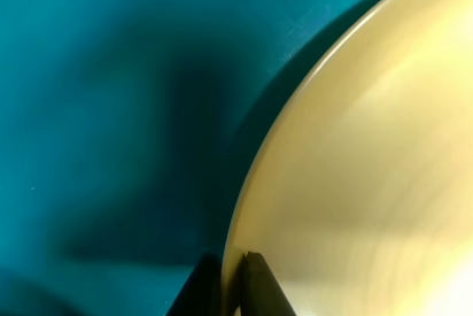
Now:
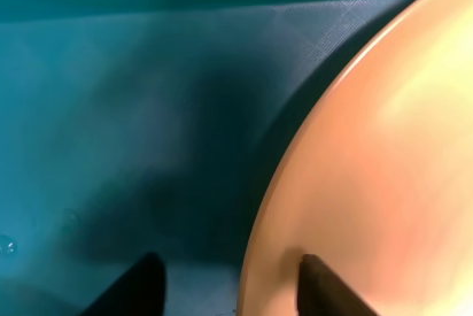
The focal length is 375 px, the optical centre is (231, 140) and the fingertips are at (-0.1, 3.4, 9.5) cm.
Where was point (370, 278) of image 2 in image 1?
[344, 266]
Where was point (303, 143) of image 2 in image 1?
[282, 129]
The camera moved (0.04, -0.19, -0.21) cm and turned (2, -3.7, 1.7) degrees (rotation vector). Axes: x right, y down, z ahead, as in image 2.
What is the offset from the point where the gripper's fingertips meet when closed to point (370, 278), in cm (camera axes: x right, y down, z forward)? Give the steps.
Match in image 1: (344, 266)
Lens distortion: small
Without the rotation = (344, 266) rotated by (-2, 3.7, -1.7) degrees = (377, 280)
Parallax in x = 377 - 370 = 7 px, too small to triangulate
Depth by eye ≈ 9.8 cm
Right of the camera = (x - centre x) · depth / focal length = (370 - 231) · 9.8 / 375 = 3.6 cm
Down from the camera = (y - centre y) · depth / focal length = (278 - 140) · 9.8 / 375 = 3.6 cm
From the fingertips = (right, down, depth) - fingertips = (3.6, 3.6, 9.8) - (-0.1, 3.4, 9.5) = (3.7, 0.2, 0.3) cm
Between the fingers? maybe
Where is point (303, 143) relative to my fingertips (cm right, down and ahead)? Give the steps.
Match in image 1: (282, 129)
Lens distortion: small
Without the rotation = (282, 129) rotated by (-2, 3.7, -1.7) degrees = (307, 140)
Parallax in x = 307 - 303 = 4 px, too small to triangulate
Depth by eye ≈ 9.2 cm
Right of the camera = (x - centre x) · depth / focal length = (303 - 231) · 9.2 / 375 = 1.8 cm
Down from the camera = (y - centre y) · depth / focal length = (143 - 140) · 9.2 / 375 = 0.1 cm
From the fingertips = (right, down, depth) - fingertips = (1.8, 0.1, 9.2) - (-0.1, 3.4, 9.5) = (1.9, -3.3, -0.3) cm
Between the fingers? no
